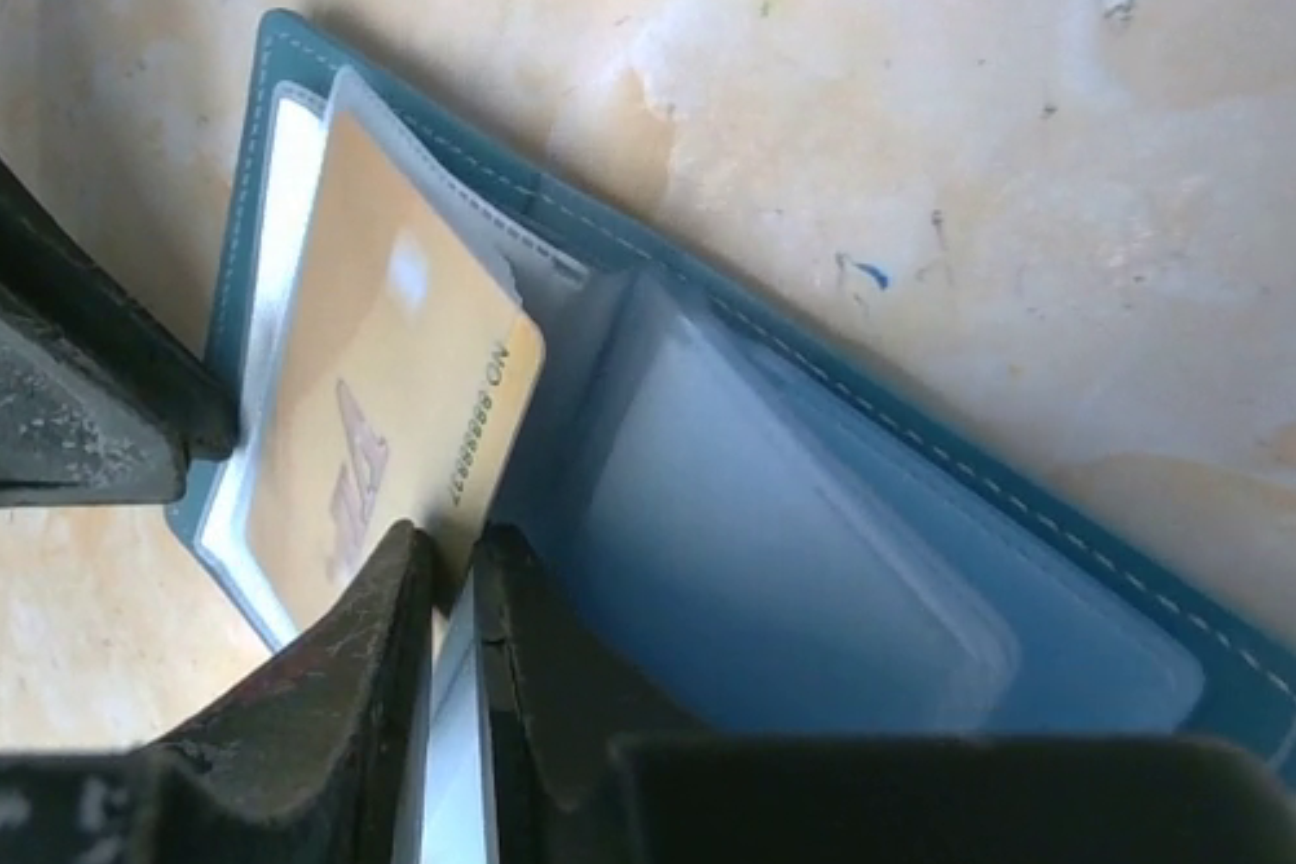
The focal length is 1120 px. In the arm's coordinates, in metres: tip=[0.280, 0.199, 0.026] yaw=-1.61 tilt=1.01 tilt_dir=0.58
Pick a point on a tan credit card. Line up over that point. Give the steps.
Tan credit card: at (410, 366)
Going straight down, the gripper lands at: (460, 541)
Gap right in the picture ~ -0.009 m
Gap up in the picture ~ 0.024 m
Picture right, in the arm's axes = (cos(yaw), sin(yaw)) = (cos(-1.61), sin(-1.61)) = (-0.039, -0.999)
Picture up, in the arm's axes = (-sin(yaw), cos(yaw)) = (0.999, -0.039)
Move = gap right * picture right + gap up * picture up = -0.009 * (-0.039, -0.999) + 0.024 * (0.999, -0.039) = (0.024, 0.008) m
Goal = tip + move = (0.280, 0.199) + (0.024, 0.008) = (0.304, 0.207) m
Distance to move = sqrt(0.024**2 + 0.008**2) = 0.025 m
Lined up already (within 0.02 m)? 0.025 >= 0.02, so no
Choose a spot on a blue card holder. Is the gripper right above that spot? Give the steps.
Blue card holder: at (1010, 534)
Going straight down, the gripper lands at: (460, 541)
Gap right in the picture ~ 0.066 m
Gap up in the picture ~ 0.011 m
Picture right, in the arm's axes = (cos(yaw), sin(yaw)) = (cos(-1.61), sin(-1.61)) = (-0.039, -0.999)
Picture up, in the arm's axes = (-sin(yaw), cos(yaw)) = (0.999, -0.039)
Move = gap right * picture right + gap up * picture up = 0.066 * (-0.039, -0.999) + 0.011 * (0.999, -0.039) = (0.008, -0.066) m
Goal = tip + move = (0.280, 0.199) + (0.008, -0.066) = (0.288, 0.133) m
Distance to move = sqrt(0.008**2 + (-0.066)**2) = 0.066 m
Lined up (within 0.02 m)? 0.066 >= 0.02, so no
